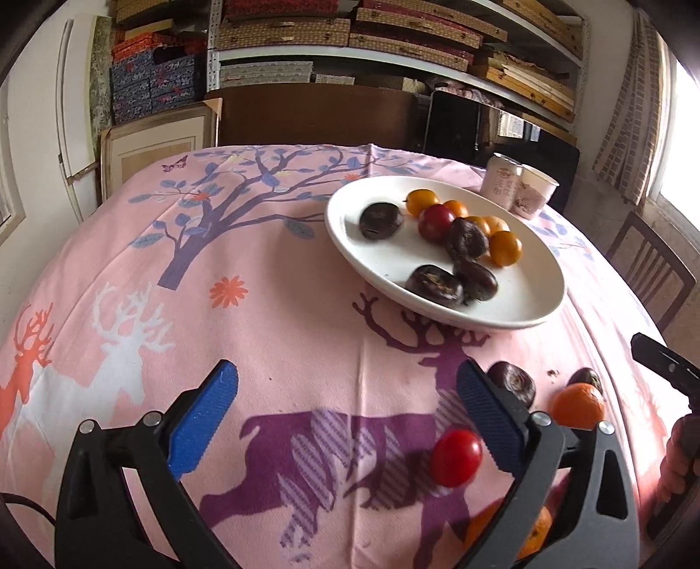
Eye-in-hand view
Pixel (x=362, y=244) sits ten inches from the camera.
In the comparison between pixel (x=436, y=128) and pixel (x=486, y=303), the closer to the camera is pixel (x=486, y=303).
Pixel (x=371, y=486) appears at a camera distance of four inches.
distance from pixel (x=510, y=85) to pixel (x=436, y=128) is roughly nineteen inches
The straight-line distance between pixel (x=326, y=482) and pixel (x=371, y=486) is one inch.
